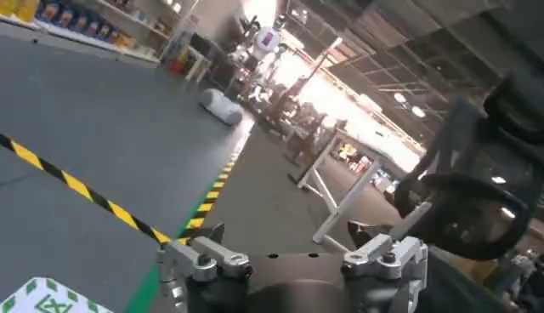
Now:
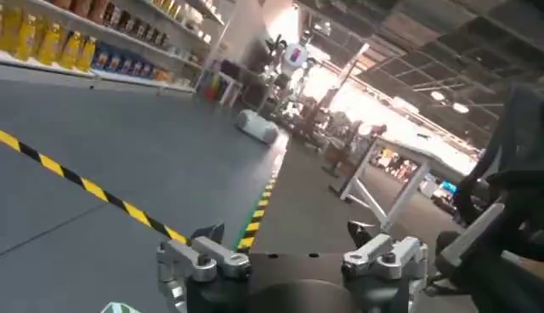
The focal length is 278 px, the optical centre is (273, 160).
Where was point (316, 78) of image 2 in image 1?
[287, 65]
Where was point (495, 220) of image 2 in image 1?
[422, 217]
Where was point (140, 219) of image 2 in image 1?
[81, 192]
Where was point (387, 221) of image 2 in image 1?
[337, 212]
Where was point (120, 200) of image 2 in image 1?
[58, 169]
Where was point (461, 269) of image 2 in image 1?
hidden
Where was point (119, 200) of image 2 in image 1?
[57, 169]
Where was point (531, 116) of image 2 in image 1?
[468, 126]
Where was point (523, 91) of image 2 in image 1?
[464, 102]
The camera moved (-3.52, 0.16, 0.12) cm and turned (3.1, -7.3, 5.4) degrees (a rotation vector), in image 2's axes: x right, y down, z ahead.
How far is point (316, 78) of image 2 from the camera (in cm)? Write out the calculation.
In image 1: (287, 65)
Lens distortion: small
With the camera's turn undone = (287, 65) rotated by (-3.1, 7.3, -5.4) degrees = (314, 78)
Shift in x = 314 - 316 = -2 px, too small to triangulate
Depth: about 516.3 cm
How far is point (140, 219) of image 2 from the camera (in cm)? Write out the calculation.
In image 1: (81, 192)
Lens distortion: small
With the camera's turn undone = (81, 192) rotated by (-3.1, 7.3, -5.4) degrees = (132, 220)
Shift in x = 132 - 140 = -8 px, too small to triangulate
Depth: about 95.7 cm
